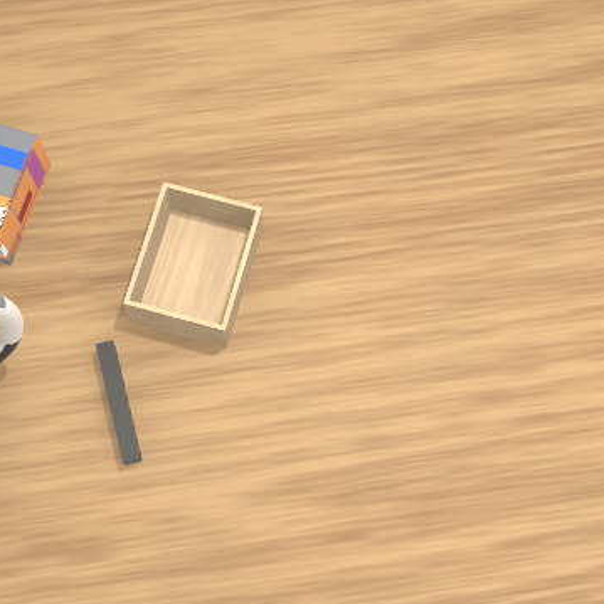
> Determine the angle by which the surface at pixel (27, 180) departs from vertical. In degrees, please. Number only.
1
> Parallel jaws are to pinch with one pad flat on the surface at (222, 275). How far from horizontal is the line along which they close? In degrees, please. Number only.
90
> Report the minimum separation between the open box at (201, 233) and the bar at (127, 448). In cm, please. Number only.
1.5
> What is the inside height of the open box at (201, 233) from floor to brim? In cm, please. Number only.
2.7
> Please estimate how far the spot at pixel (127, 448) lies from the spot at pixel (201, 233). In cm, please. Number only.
11.8
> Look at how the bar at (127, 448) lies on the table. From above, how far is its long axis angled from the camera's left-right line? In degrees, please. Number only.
74
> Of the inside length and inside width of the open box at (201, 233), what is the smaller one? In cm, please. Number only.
4.6
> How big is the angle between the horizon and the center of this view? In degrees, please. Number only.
72
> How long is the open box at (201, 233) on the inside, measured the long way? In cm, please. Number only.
6.1
